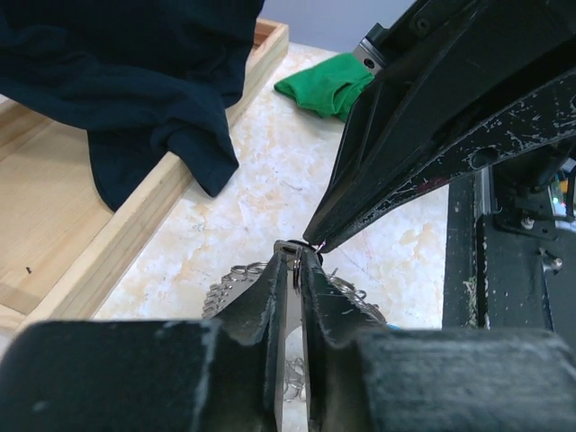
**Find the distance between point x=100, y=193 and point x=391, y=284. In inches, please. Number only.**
12.9

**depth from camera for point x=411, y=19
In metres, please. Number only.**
0.130

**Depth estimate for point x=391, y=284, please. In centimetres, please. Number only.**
35.7

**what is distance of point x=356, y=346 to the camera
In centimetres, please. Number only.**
4.0

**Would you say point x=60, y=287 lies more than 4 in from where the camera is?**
Yep

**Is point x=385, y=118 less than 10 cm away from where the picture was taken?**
Nope

